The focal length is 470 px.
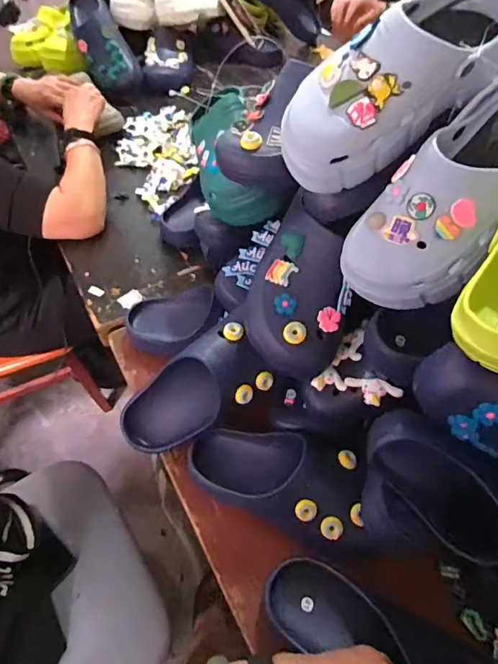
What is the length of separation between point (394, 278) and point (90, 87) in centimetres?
85.1

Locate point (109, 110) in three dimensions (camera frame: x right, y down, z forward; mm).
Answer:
(-308, -488, 1020)

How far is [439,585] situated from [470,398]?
0.29 m

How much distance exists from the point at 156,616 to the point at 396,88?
0.92 meters

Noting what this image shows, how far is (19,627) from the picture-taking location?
0.77 m

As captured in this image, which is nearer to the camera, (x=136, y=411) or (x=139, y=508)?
(x=136, y=411)

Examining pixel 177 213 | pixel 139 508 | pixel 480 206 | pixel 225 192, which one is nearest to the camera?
pixel 480 206

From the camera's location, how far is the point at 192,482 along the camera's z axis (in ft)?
2.03

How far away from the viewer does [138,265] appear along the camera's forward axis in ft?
2.73

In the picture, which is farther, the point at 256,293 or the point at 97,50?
the point at 97,50

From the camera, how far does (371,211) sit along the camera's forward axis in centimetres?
44.9

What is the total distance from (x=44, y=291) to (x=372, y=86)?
93.0 cm

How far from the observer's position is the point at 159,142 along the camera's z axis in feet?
3.35

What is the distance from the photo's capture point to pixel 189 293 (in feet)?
2.63

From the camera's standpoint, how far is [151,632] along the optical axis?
86.7 cm

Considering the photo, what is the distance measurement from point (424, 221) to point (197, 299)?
448mm

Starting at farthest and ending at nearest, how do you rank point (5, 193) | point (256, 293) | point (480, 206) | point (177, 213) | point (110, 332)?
point (5, 193) → point (177, 213) → point (110, 332) → point (256, 293) → point (480, 206)

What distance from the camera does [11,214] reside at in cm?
100.1

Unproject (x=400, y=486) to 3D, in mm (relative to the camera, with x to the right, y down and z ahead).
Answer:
(160, 163, 503)

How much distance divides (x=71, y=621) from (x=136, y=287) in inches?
23.86

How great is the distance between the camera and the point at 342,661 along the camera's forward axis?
1.412 feet

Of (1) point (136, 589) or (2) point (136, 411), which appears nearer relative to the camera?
(2) point (136, 411)

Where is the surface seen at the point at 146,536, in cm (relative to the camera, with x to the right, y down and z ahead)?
(-29.8, 59.1, 138.4)
